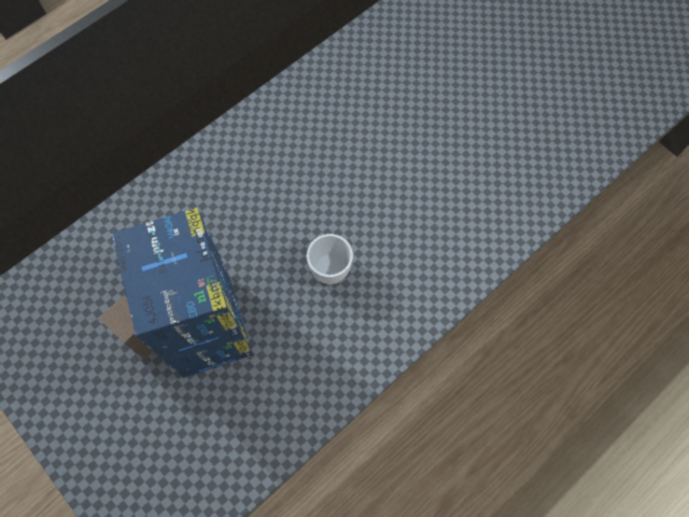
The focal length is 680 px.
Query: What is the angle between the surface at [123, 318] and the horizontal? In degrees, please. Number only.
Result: 0
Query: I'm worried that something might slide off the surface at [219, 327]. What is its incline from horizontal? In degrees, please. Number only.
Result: 90
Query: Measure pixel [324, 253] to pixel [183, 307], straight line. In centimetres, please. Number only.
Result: 32.7
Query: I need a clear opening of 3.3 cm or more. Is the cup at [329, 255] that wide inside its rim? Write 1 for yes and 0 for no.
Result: 1
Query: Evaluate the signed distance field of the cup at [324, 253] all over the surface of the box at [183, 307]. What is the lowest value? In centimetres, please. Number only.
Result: 11.9
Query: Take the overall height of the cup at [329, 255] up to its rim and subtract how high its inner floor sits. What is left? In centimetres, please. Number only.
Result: 5.7
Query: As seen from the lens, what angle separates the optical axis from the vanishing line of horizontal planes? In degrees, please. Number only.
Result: 69
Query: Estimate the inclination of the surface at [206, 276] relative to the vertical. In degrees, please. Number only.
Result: 90
